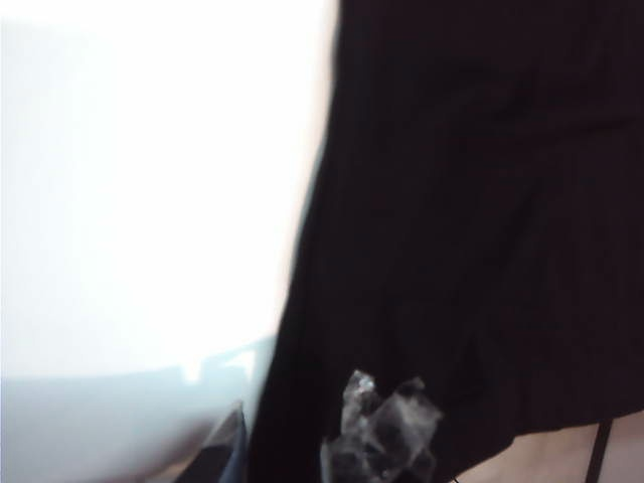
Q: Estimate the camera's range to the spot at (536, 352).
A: 8.2 inches
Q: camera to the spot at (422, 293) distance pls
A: 6.1 inches
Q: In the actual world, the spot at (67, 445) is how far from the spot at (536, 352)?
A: 7.4 inches
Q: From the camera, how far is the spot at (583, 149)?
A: 7.8 inches
